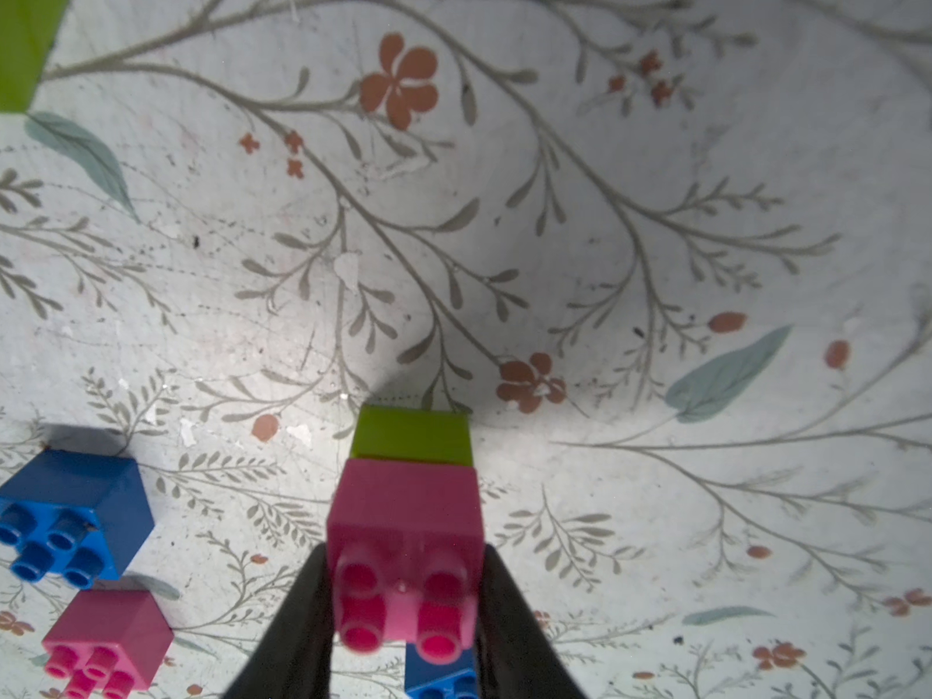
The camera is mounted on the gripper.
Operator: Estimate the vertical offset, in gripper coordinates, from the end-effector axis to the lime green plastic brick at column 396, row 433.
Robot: The TCP, moving up or down in gripper coordinates to center on the lime green plastic brick at column 396, row 433, needs to go 2.1 cm up.
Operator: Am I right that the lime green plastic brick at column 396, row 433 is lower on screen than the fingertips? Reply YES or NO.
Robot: NO.
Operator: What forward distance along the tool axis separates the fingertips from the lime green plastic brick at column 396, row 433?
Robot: Close to 2.0 cm.
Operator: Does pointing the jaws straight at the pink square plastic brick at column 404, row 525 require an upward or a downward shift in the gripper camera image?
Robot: Up, toward the pink square plastic brick at column 404, row 525.
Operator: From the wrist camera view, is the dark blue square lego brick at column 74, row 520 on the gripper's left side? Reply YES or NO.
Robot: YES.
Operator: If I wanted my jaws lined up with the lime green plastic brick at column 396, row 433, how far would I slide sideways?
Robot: 0.4 cm left to line up with the lime green plastic brick at column 396, row 433.
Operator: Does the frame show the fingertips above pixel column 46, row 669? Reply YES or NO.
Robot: YES.
